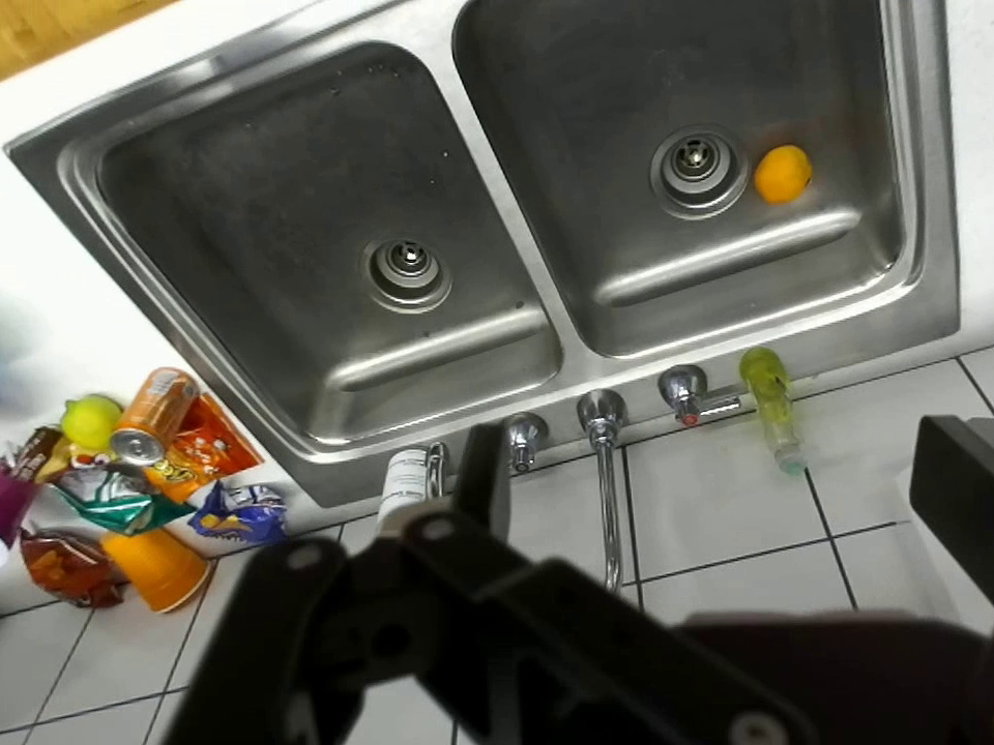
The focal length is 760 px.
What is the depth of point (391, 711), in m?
0.76
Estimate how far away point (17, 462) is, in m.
0.87
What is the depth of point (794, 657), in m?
0.09
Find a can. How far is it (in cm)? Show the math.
Pixel: (159, 407)
Opposite edges: (127, 463), (178, 369)
Apparent span = sqrt((178 - 127)^2 + (463 - 369)^2) = 107 px
Physical span: about 11.8 cm
Distance from the camera = focal length * physical span / apparent span = 760 * 11.8 / 107 = 83.8 cm
